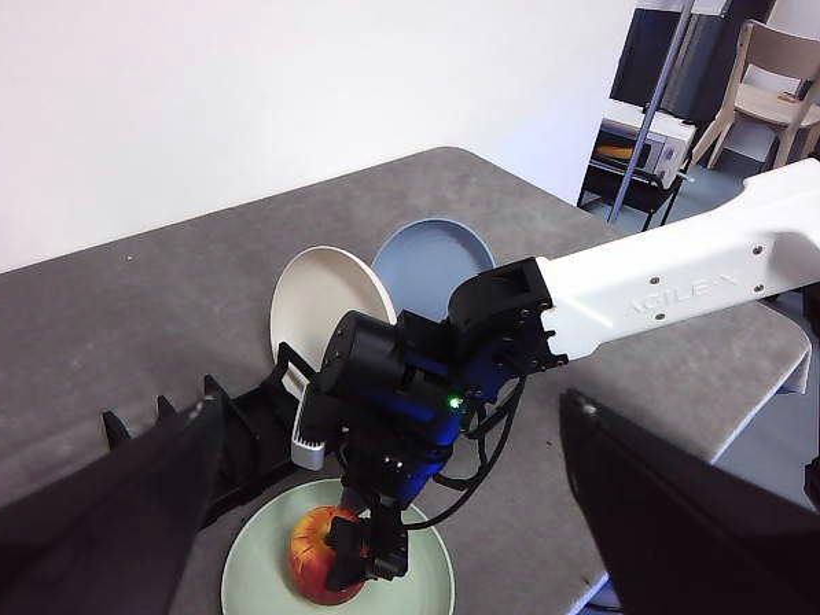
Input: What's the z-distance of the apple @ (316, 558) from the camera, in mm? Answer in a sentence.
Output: In this image, the depth of the apple @ (316, 558) is roughly 507 mm.
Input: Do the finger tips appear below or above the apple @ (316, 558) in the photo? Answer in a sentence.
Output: The finger tips appear above the apple @ (316, 558) in the photo.
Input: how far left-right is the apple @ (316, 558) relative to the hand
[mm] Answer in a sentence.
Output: The lateral move that lines the hand up with the apple @ (316, 558) is 61 mm to the left.
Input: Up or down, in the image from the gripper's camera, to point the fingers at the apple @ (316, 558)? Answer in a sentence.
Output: To line up on the apple @ (316, 558), the camera view shows the gripper should go down.
